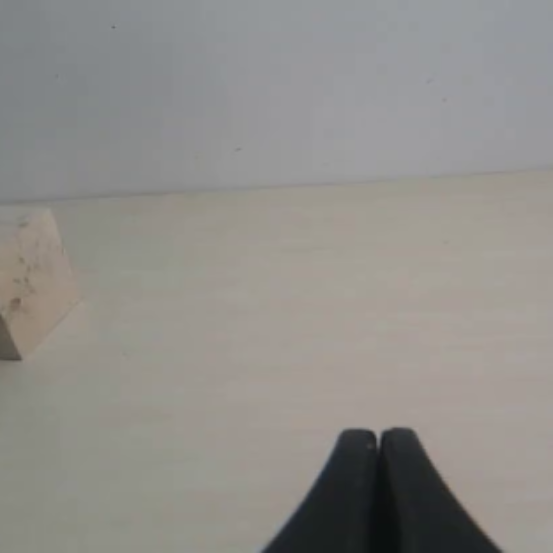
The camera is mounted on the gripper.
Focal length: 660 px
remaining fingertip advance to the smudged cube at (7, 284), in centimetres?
Still 31.1 cm.
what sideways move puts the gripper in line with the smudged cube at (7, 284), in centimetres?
That's 23.6 cm to the left.
